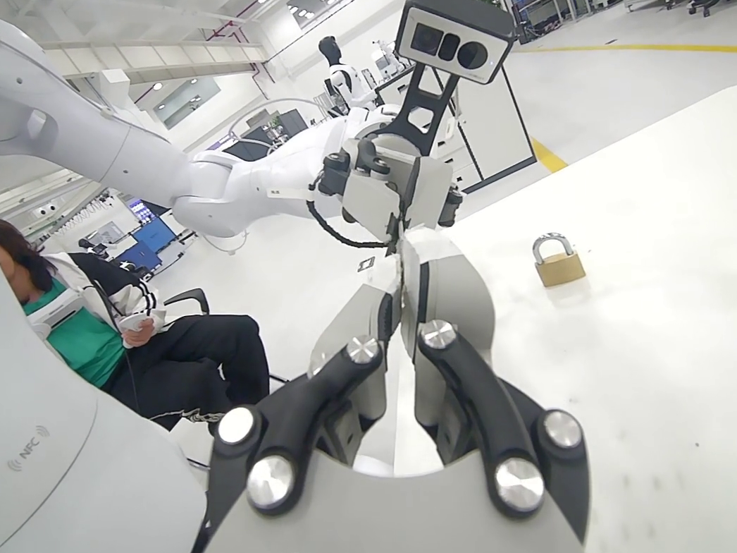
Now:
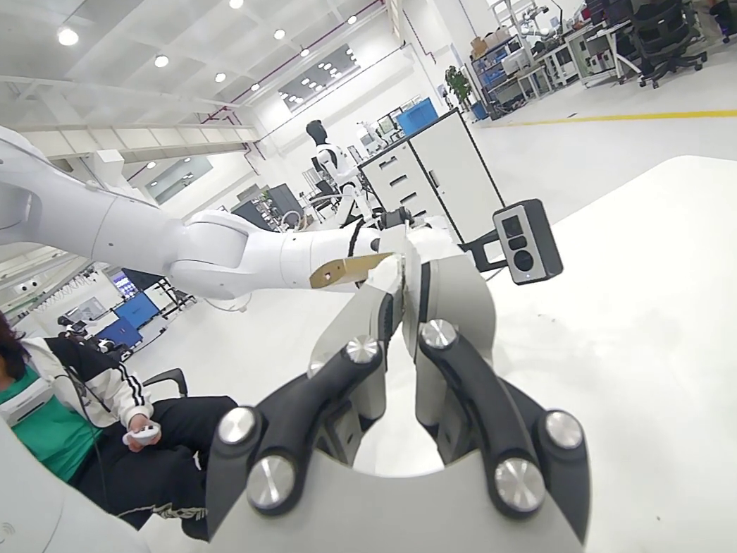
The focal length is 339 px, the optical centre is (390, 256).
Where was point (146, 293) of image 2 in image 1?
[162, 218]
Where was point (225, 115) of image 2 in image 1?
[231, 31]
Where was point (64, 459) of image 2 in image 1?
[97, 367]
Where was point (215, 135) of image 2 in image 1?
[222, 54]
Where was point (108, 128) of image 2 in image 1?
[111, 45]
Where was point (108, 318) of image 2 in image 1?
[127, 242]
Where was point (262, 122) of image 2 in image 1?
[270, 39]
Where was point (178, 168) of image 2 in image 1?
[185, 90]
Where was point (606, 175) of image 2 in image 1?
[642, 110]
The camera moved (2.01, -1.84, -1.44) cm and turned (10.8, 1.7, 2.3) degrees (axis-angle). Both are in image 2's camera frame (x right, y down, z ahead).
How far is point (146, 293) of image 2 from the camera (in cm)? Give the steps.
Match in image 1: (162, 218)
Lens distortion: too large to triangulate
Depth by eye ≈ 446.6 cm
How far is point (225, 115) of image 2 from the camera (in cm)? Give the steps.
Match in image 1: (231, 31)
Lens distortion: too large to triangulate
Depth by eye ≈ 575.5 cm
